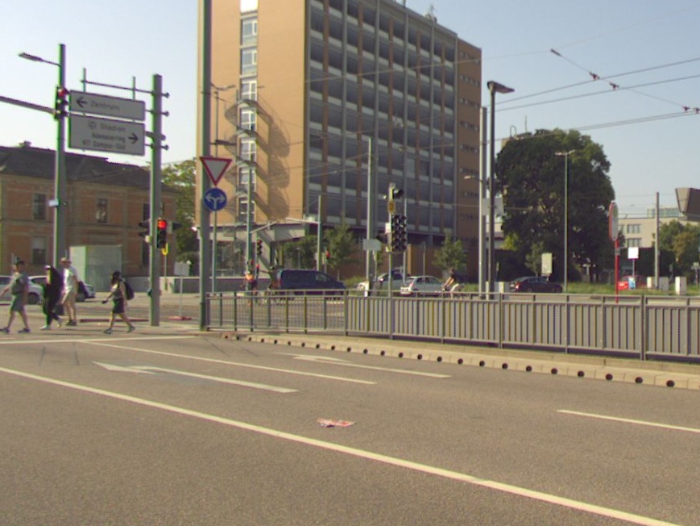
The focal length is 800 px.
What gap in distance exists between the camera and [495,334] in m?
13.8

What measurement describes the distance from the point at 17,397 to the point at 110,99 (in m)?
14.9

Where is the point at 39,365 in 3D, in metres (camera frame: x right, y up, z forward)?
(-4.64, -1.53, 13.42)

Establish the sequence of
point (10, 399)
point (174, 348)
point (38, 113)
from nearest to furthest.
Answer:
point (10, 399) → point (174, 348) → point (38, 113)

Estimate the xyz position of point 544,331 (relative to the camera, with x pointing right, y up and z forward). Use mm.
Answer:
(3223, -1109, 12936)

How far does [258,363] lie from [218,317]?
24.4 feet

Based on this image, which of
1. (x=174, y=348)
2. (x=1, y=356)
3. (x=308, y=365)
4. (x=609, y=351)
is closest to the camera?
(x=609, y=351)

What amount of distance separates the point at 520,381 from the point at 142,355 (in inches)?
290

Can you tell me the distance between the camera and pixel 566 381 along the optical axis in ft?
37.9

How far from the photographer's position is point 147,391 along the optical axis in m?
10.2

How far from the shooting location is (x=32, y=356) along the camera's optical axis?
49.6ft

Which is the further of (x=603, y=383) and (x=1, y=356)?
(x=1, y=356)

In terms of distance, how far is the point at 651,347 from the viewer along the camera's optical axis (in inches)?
448

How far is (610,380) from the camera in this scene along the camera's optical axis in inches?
447

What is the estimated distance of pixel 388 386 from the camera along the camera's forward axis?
10.8 metres

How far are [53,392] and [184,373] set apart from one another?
2.40 meters

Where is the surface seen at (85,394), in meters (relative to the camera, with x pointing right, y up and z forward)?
(-2.92, -1.44, 9.85)

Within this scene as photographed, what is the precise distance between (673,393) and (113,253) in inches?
2970

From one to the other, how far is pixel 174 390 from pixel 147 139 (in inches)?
587

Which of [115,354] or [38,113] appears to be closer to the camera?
[115,354]

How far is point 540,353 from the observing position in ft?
42.6

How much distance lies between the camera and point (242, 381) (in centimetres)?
1139

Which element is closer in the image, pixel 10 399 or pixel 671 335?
pixel 10 399
